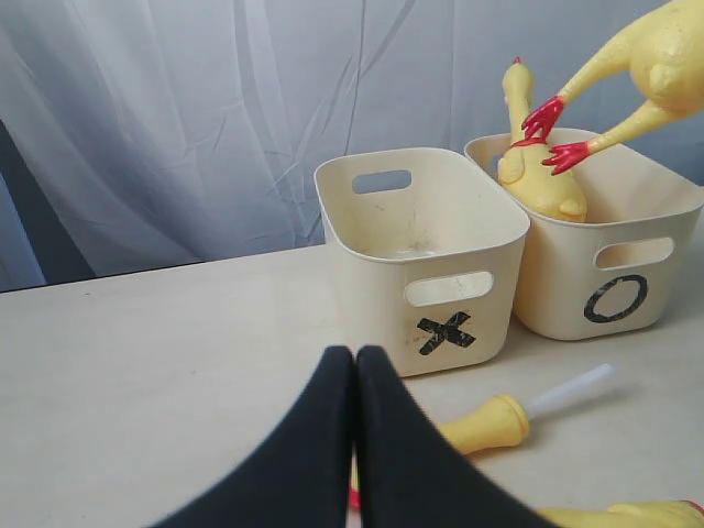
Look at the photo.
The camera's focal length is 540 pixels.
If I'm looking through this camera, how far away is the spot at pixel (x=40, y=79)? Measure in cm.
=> 77.6 cm
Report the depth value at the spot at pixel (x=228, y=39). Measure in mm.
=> 743 mm
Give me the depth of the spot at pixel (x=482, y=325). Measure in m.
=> 0.497 m
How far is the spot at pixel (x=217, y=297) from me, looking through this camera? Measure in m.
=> 0.655 m
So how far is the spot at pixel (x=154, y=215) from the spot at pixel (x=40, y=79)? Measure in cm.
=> 26.0 cm
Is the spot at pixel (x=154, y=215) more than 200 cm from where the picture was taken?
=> no
